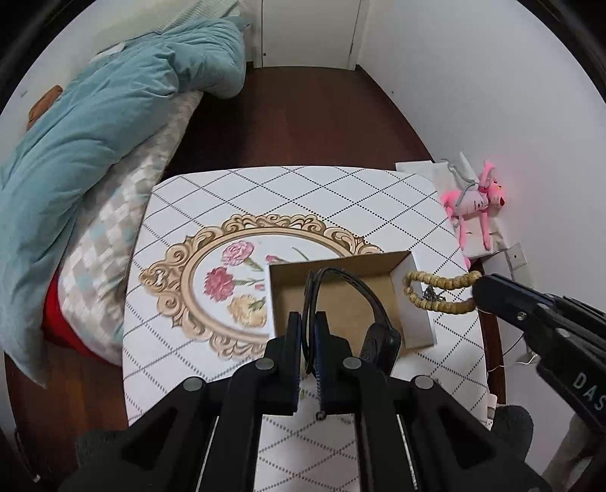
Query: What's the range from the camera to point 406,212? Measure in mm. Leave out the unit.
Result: 380
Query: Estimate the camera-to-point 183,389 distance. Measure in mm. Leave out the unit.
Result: 64
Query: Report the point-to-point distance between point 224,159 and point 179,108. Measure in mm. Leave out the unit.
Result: 508
